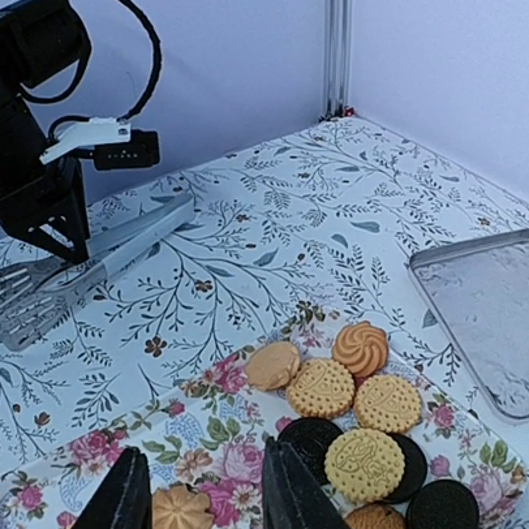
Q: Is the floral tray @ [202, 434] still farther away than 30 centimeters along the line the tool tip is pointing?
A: no
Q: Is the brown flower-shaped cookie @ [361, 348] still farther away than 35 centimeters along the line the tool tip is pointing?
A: no
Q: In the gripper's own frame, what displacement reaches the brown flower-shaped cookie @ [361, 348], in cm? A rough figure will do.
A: right by 11 centimeters / down by 11 centimeters / forward by 17 centimeters
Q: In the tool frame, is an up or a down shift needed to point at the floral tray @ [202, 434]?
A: down
